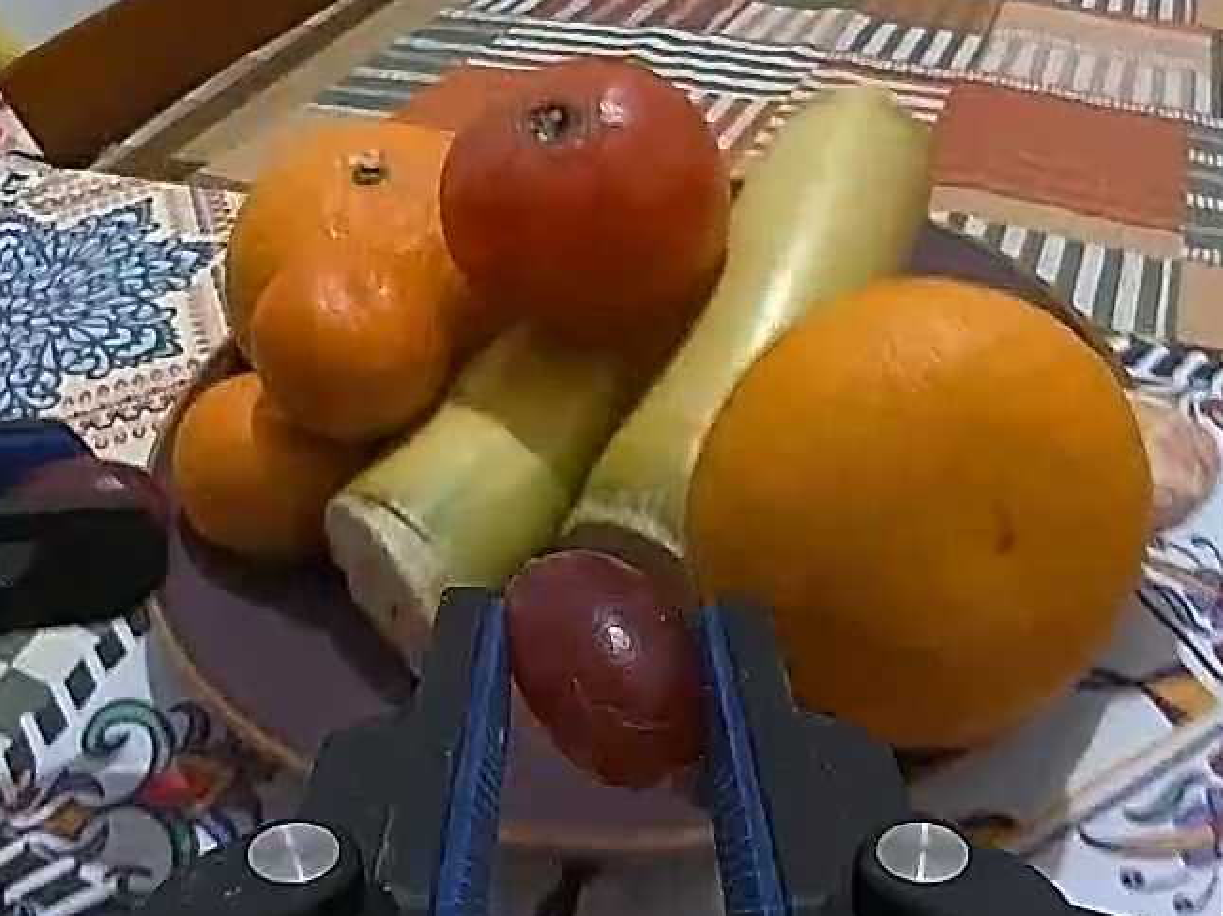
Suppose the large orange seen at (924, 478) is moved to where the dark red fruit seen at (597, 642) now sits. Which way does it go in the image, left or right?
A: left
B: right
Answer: A
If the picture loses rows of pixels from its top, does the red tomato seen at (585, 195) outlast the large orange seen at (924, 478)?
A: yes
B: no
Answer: B
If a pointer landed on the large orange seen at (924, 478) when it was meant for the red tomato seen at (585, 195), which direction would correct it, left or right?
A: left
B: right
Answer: A
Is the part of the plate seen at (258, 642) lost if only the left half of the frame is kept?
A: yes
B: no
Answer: B
